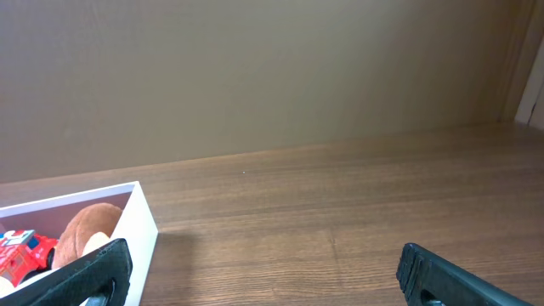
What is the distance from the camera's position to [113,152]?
2.073 feet

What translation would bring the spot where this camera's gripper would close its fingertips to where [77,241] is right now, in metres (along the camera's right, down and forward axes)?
(-0.205, 0.061, 0.197)

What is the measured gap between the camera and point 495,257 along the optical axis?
0.983 feet

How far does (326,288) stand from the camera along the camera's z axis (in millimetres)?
291

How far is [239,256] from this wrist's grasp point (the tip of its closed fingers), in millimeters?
277

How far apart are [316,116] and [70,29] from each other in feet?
1.691

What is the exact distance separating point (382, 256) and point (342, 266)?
0.159 feet

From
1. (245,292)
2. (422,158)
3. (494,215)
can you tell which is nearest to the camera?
(245,292)

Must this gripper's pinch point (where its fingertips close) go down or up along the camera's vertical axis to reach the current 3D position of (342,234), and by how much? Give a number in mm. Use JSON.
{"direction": "down", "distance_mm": 73}

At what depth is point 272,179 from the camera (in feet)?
1.681

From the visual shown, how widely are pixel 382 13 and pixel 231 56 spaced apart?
302 mm

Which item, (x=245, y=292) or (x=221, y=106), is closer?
(x=245, y=292)

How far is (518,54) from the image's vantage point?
56.3cm

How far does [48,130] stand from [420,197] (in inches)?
29.52

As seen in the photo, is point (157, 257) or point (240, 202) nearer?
point (157, 257)

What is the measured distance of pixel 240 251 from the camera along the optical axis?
35.8cm

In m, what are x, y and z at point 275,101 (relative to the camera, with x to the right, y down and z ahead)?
(0.014, -0.108, 0.594)

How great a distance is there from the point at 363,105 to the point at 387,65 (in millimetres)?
94

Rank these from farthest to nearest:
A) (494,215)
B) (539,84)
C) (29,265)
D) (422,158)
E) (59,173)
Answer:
(59,173) > (539,84) > (422,158) > (494,215) > (29,265)

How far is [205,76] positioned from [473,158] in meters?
0.530

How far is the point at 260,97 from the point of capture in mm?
588

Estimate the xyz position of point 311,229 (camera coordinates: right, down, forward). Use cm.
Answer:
(5.7, 10.6, 37.7)

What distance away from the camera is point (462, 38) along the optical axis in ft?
1.796

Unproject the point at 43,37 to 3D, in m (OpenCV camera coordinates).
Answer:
(-0.433, -0.219, 0.524)

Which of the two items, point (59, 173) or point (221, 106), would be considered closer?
point (221, 106)

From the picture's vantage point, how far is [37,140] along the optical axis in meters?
0.613

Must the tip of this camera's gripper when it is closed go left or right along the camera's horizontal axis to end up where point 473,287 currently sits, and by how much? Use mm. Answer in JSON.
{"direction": "right", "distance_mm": 48}
